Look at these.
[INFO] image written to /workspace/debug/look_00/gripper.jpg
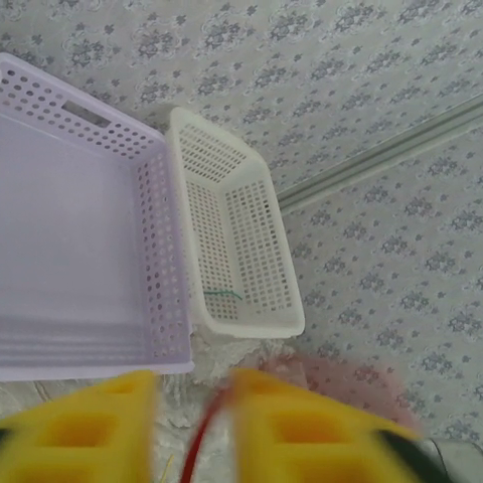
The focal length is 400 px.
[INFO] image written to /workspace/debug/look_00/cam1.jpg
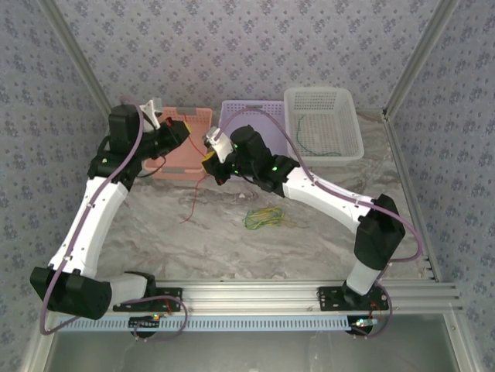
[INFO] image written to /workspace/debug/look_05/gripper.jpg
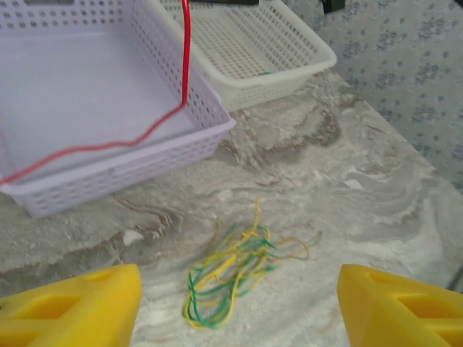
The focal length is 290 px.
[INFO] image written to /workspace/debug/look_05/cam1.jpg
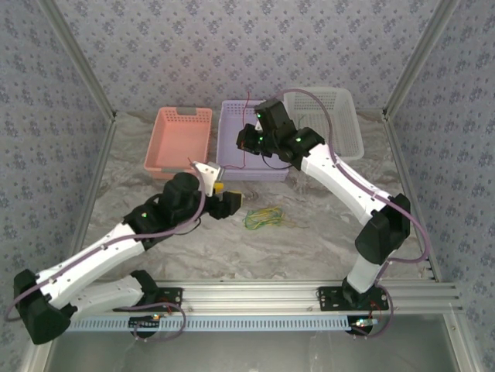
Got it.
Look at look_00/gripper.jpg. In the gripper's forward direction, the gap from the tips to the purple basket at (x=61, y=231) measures 14.9 inches.
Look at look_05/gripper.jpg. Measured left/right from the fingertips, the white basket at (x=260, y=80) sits 1.2 inches right.
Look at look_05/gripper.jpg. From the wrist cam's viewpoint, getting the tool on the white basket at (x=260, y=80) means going up.
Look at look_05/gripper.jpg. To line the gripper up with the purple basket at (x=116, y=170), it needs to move 5.1 inches left.
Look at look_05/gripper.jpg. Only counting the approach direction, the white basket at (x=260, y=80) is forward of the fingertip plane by 13.3 inches.
